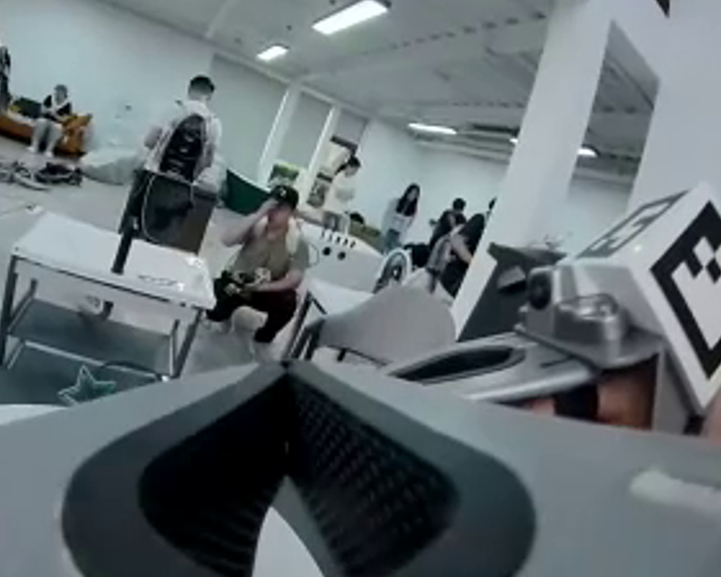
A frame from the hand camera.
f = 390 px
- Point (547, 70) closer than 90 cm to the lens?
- No
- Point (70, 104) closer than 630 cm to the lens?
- Yes
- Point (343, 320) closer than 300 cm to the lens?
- Yes
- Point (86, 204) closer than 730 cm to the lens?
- Yes
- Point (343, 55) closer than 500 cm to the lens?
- Yes
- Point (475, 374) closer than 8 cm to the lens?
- No
